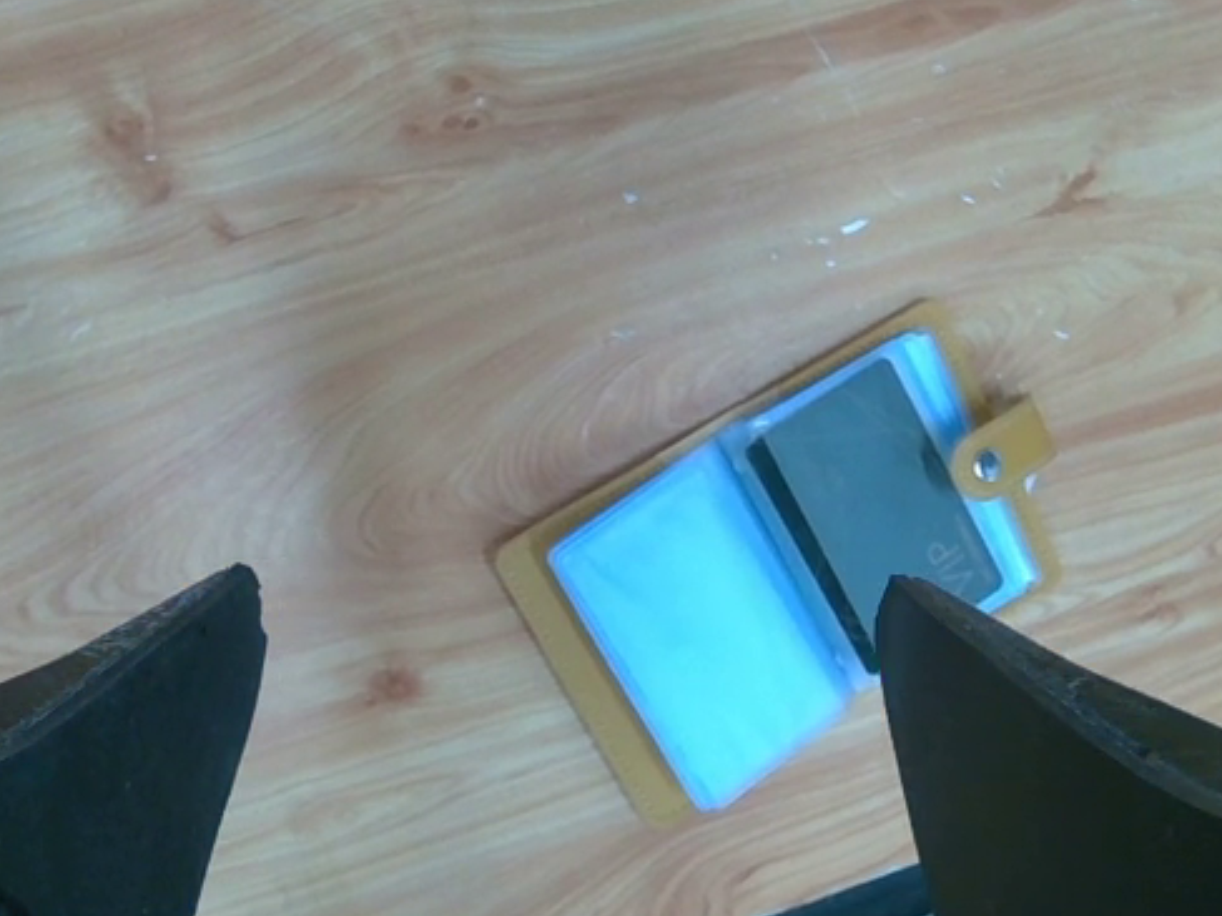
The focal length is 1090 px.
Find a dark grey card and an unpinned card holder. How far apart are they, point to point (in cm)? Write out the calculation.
Dark grey card: pixel (851, 468), depth ≈ 32.9 cm
Unpinned card holder: pixel (696, 585), depth ≈ 32.2 cm
Difference in the image plane ≈ 5.9 cm
Depth difference = 32.9 − 32.2 = 0.7 cm
Distance = √(difference in the image plane² + depth difference²) = √(5.9² + 0.7²) = 5.9 cm
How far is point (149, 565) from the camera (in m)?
0.31
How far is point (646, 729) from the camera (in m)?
0.33
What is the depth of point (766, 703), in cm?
32.8
